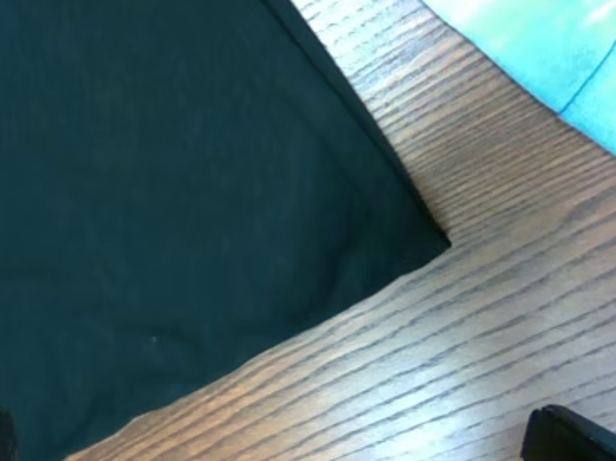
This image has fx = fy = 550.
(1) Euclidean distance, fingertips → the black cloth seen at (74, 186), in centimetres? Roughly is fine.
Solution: 21cm.
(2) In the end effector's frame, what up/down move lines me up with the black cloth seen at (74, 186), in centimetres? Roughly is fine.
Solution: Down 2cm.
